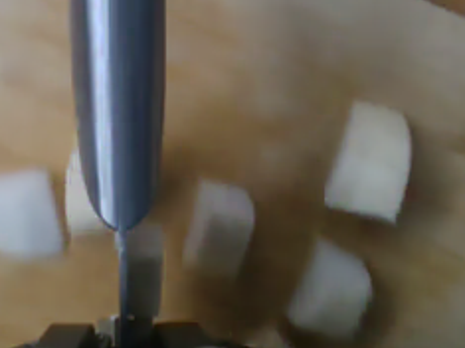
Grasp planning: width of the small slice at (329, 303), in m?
0.022

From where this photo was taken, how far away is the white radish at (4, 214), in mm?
298

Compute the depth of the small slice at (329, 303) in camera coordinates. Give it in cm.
27.9

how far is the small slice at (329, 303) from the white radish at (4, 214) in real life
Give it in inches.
4.3

